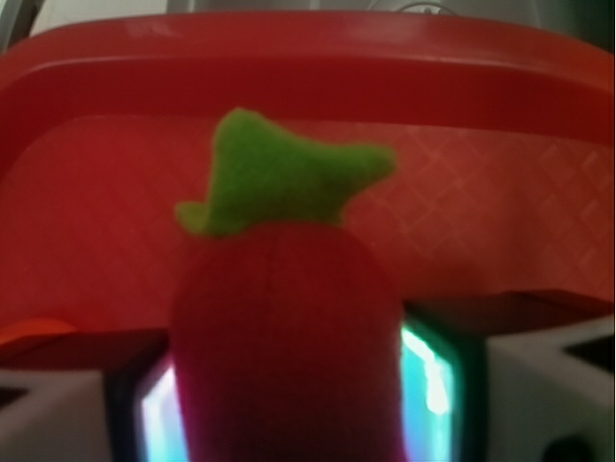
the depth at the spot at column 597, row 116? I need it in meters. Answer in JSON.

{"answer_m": 0.062}

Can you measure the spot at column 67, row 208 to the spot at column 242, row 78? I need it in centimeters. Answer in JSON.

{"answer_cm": 5.6}

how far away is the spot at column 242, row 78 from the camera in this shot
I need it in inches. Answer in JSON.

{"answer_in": 2.5}

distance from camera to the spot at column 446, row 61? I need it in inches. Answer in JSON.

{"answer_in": 2.3}

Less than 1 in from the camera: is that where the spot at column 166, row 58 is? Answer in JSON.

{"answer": false}

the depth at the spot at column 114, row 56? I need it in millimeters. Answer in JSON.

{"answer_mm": 63}

